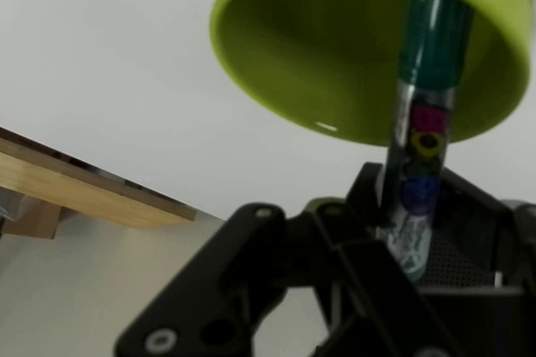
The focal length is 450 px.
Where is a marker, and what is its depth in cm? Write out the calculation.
Pixel: (416, 172)
Opposite edges: (393, 126), (449, 136)
Apparent size = sqrt((449 - 393)**2 + (136 - 126)**2) = 57 px
Actual size ~ 1.7 cm
Distance from the camera = focal length * actual size / apparent size = 450 * 1.7 / 57 = 13.4 cm
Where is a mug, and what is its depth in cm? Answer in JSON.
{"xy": [306, 25], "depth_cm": 16.9}
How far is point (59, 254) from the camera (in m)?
1.92
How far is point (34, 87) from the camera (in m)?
0.45
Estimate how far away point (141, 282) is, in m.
1.41
